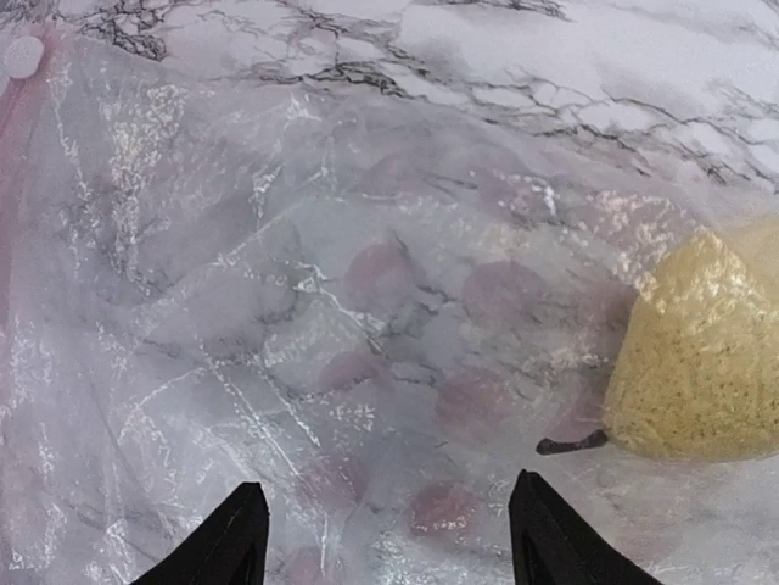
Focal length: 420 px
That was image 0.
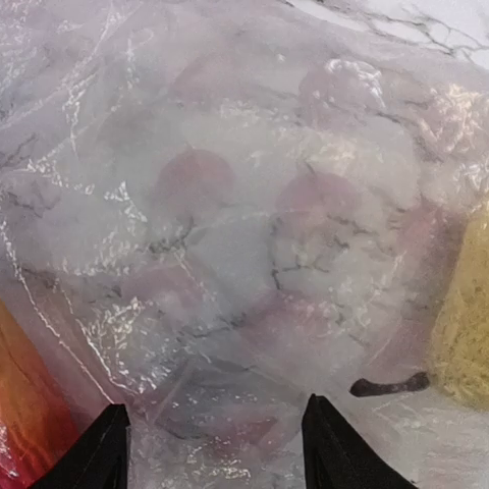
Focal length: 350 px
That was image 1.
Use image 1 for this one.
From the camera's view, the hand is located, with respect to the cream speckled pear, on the left.
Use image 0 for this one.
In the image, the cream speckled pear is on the right.
